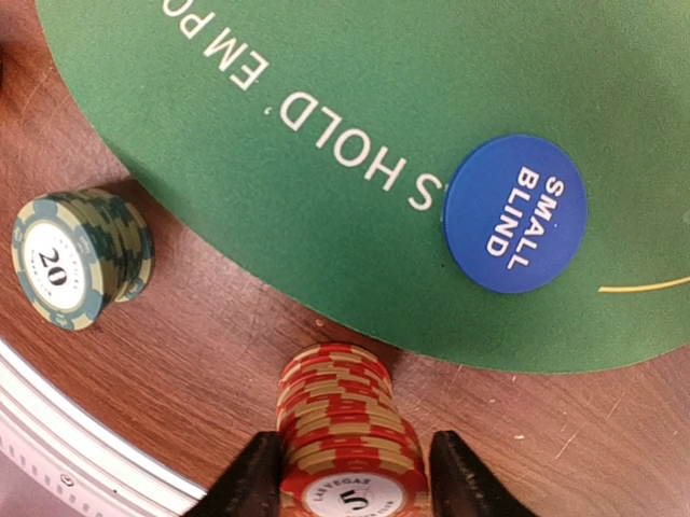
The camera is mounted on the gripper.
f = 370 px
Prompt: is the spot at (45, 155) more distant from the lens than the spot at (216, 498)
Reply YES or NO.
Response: YES.

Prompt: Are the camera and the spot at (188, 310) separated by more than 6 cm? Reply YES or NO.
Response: YES.

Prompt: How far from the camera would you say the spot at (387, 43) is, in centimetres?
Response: 8.8

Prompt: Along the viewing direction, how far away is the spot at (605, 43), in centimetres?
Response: 8.4

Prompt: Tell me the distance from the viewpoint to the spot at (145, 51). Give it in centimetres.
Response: 8.7

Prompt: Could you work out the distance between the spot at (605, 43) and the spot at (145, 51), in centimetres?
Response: 14.5

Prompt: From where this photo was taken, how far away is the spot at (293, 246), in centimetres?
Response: 10.6

